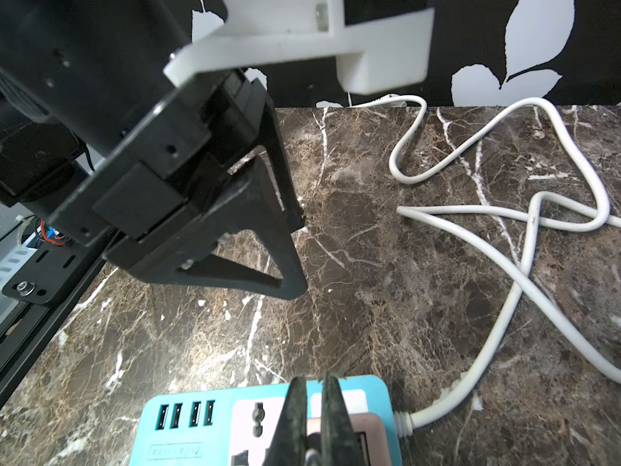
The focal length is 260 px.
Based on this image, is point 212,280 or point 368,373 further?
point 368,373

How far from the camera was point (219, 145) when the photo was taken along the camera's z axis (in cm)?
10.2

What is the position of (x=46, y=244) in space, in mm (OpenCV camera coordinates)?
(-295, 12, 289)

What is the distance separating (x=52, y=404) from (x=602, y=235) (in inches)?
18.98

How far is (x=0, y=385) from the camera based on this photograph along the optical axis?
0.216m

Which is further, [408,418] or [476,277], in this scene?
[476,277]

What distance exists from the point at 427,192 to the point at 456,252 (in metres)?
0.074

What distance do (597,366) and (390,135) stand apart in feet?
0.929

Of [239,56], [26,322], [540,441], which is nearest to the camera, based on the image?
[239,56]

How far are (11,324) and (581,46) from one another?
0.710 metres

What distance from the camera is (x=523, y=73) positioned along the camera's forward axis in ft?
1.218

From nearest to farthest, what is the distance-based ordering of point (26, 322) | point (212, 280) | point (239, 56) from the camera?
1. point (239, 56)
2. point (212, 280)
3. point (26, 322)

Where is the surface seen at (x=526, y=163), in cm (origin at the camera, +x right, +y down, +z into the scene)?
(24.0, -7.1, 29.2)

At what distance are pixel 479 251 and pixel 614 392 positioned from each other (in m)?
0.115

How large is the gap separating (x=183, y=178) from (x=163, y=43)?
4.6 cm

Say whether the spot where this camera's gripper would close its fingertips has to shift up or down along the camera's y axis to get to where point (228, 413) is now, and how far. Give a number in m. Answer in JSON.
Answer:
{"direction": "down", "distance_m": 0.051}

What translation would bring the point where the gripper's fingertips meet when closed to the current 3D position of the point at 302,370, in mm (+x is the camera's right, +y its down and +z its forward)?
(-6, 45, 103)

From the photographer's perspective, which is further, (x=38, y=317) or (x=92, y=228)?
(x=38, y=317)

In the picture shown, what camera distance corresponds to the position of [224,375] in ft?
0.659

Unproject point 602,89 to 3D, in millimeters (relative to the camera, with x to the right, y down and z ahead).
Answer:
(401, -184, 364)

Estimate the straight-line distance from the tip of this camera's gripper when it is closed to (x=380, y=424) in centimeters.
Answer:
6.8

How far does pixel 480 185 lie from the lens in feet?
0.925

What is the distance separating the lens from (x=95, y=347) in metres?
0.226

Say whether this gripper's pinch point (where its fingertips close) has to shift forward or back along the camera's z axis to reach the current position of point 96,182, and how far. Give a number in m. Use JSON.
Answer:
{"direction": "back", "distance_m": 0.018}

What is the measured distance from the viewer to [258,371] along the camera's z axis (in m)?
0.200

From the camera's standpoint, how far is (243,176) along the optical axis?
91 millimetres

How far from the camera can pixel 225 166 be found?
107 millimetres
